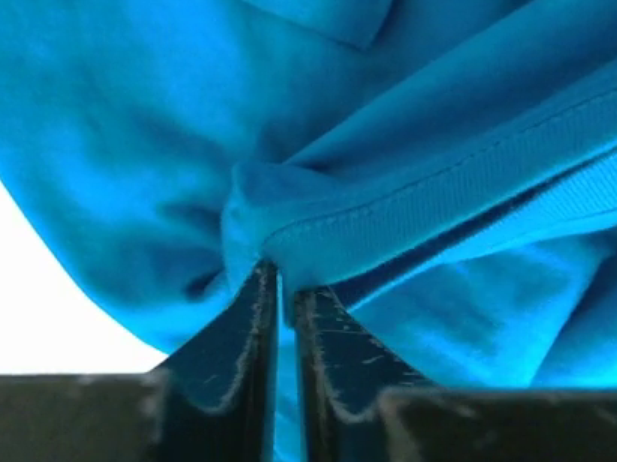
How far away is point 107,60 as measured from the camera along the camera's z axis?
0.482ft

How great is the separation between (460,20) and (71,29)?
3.82 inches

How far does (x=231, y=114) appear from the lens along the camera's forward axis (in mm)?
158

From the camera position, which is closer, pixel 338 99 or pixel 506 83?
pixel 506 83

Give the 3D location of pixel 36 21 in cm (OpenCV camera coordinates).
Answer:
(-6.7, -5.1, 13.8)

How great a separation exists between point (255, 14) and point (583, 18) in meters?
0.075

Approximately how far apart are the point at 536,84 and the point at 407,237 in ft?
0.140

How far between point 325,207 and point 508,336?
6.5 centimetres

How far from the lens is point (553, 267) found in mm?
157

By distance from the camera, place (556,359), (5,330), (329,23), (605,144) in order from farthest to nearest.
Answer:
1. (5,330)
2. (556,359)
3. (329,23)
4. (605,144)

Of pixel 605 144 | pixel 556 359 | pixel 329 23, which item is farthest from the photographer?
pixel 556 359

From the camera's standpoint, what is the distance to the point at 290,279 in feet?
0.425

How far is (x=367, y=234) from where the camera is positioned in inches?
4.87

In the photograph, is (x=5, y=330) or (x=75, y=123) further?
(x=5, y=330)

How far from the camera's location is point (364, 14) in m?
0.145

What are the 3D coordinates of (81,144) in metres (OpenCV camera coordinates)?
(-0.061, -0.023, 0.153)

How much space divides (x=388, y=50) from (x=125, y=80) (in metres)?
0.069

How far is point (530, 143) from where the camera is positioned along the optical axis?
0.113 meters

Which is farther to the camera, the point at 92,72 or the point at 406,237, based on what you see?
the point at 92,72

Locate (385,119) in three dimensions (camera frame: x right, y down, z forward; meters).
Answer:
(0.018, -0.026, 0.138)

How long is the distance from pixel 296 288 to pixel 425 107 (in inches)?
1.98

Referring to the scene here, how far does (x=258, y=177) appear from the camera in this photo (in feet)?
0.486

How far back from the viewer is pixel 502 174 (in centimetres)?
11.5
